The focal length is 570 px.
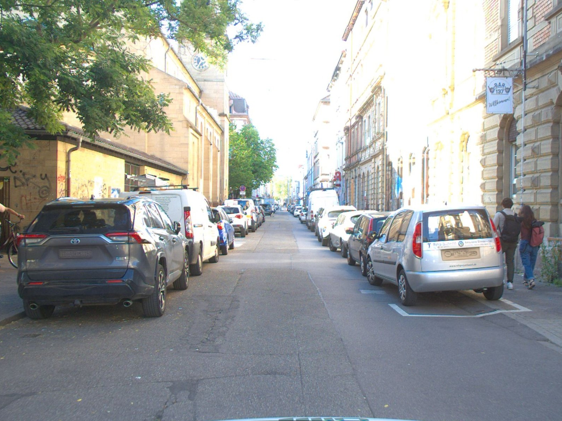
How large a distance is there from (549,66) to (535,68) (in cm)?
37

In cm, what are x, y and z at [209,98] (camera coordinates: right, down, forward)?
(-754, -1129, 6019)

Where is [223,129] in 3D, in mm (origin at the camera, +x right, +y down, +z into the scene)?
(-6078, -8161, 60149)

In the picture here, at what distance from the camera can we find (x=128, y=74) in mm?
10070

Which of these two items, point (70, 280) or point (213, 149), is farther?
point (213, 149)

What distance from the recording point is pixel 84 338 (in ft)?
22.6

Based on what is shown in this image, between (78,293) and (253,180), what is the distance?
68.1 meters

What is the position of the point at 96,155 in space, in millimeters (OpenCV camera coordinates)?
(-6381, -1804, 19748)

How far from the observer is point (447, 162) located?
1974 centimetres

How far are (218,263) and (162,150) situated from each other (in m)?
22.5

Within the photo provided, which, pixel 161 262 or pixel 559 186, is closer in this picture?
pixel 161 262

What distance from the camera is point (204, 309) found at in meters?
8.82

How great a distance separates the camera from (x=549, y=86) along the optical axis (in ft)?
39.7

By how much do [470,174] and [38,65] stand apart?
46.4 feet

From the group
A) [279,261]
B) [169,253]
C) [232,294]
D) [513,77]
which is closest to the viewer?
[169,253]

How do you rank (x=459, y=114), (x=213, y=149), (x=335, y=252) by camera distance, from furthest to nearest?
(x=213, y=149), (x=335, y=252), (x=459, y=114)

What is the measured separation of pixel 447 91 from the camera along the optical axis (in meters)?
19.6

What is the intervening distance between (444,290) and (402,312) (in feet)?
2.43

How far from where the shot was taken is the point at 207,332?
23.6 feet

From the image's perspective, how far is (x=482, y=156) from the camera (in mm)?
16705

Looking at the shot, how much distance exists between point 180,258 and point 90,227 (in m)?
2.43

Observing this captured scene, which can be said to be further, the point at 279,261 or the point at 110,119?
the point at 279,261

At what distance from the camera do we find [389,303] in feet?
32.3
